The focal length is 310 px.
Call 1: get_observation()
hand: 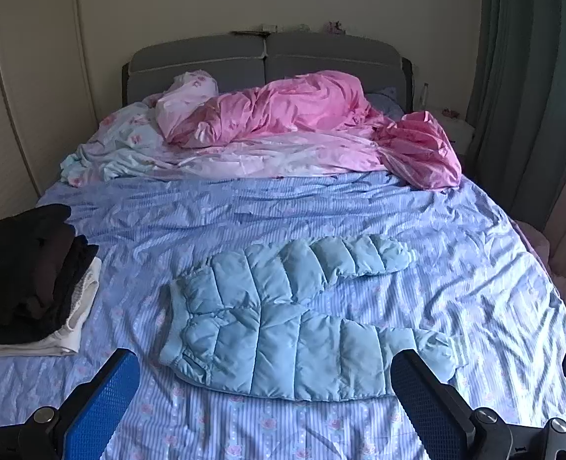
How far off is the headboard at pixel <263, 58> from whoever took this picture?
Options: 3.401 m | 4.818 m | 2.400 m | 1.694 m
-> 1.694 m
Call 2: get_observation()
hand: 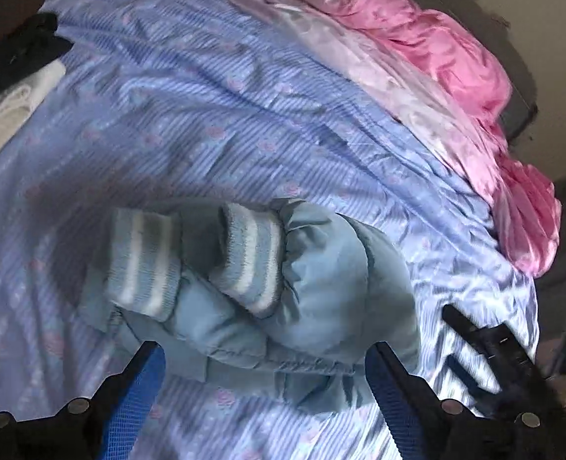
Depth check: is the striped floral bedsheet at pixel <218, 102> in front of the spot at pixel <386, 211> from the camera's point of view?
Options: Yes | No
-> Yes
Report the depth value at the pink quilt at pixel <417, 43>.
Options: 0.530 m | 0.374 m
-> 0.530 m
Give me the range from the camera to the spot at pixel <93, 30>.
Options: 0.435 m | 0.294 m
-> 0.294 m
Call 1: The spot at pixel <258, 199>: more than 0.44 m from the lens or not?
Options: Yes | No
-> Yes
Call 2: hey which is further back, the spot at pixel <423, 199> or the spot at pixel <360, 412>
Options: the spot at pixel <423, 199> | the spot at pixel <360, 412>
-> the spot at pixel <423, 199>
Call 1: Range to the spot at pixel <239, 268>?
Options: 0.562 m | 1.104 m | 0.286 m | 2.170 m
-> 0.562 m
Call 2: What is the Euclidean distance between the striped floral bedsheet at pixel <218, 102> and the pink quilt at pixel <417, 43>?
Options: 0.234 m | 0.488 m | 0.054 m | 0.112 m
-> 0.488 m
